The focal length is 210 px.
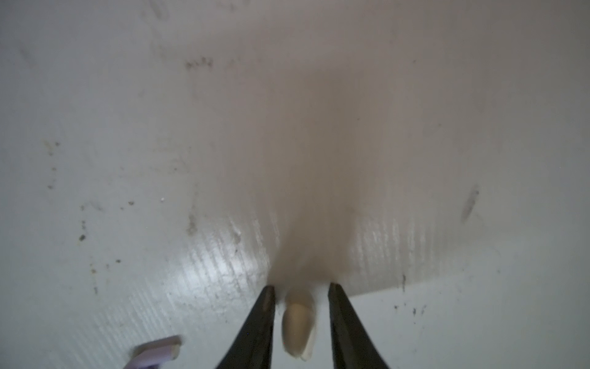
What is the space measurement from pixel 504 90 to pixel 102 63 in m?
0.142

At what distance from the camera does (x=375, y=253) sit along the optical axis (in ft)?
0.311

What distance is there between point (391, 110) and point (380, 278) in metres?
0.071

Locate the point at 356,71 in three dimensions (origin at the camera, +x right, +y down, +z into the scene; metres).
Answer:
(0.019, -0.036, 0.074)

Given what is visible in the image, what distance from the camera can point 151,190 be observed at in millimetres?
81

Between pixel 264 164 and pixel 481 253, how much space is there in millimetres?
105

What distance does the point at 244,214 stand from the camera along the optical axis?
87mm

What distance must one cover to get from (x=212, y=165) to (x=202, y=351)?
93mm

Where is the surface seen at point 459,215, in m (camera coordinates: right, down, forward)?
(0.068, 0.015, 0.091)

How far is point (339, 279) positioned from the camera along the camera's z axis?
0.098 m

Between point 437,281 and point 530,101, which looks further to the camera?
point 437,281

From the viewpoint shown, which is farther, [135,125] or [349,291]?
[349,291]

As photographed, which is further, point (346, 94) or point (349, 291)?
point (349, 291)

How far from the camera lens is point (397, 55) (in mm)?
73

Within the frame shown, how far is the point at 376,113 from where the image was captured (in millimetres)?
78

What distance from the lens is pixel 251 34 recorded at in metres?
0.069

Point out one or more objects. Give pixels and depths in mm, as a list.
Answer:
- cream earbud [297,326]: 90 mm

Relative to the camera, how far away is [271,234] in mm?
91
